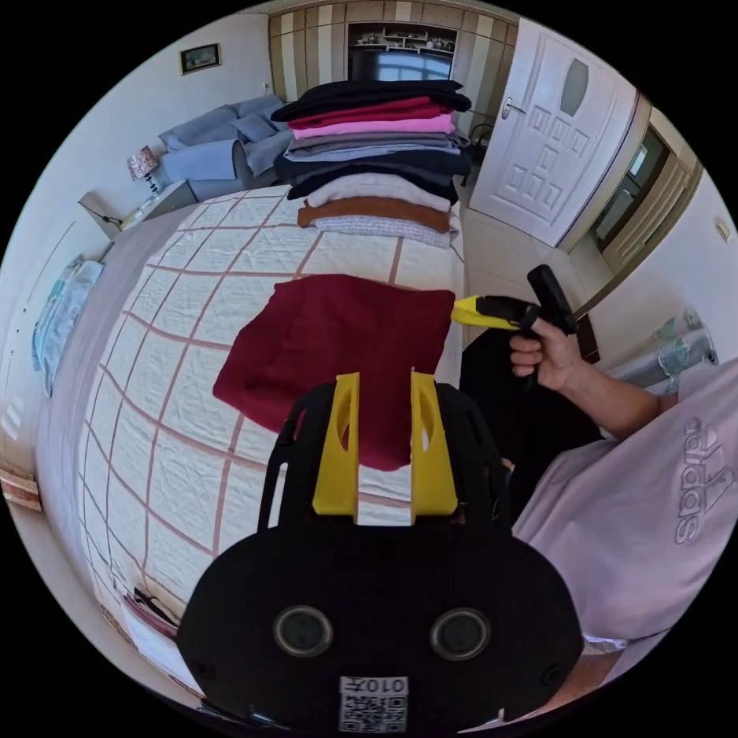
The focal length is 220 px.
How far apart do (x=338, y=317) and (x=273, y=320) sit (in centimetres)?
12.9

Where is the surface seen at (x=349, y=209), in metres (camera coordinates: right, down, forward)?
(-0.048, -0.381, 0.451)

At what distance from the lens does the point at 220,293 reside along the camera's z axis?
0.455 metres

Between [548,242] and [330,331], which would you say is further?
[548,242]

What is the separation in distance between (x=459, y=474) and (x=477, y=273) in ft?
5.416

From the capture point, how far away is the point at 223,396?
0.331 metres

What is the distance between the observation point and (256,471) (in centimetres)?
31.2

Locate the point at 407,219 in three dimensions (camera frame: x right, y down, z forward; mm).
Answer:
(88, -358, 454)

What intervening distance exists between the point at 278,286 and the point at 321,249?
15.4 centimetres

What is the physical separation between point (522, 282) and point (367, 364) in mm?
1666

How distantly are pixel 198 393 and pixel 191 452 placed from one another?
11.6 centimetres

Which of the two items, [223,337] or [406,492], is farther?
[223,337]

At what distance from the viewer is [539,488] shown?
1.034 feet

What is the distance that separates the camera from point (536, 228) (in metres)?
1.518

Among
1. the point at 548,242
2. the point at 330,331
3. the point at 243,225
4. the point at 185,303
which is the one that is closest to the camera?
the point at 330,331

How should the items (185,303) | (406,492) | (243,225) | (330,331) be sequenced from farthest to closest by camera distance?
(243,225) > (185,303) > (330,331) > (406,492)

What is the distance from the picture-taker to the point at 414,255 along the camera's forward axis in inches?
19.05

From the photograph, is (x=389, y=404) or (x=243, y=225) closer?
(x=389, y=404)

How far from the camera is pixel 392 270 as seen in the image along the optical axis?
0.467 meters

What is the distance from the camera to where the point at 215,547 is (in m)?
0.256

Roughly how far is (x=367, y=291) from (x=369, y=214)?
229mm

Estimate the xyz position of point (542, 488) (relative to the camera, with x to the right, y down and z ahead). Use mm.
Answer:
(339, 229, 308)

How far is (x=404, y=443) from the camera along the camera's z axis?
323mm
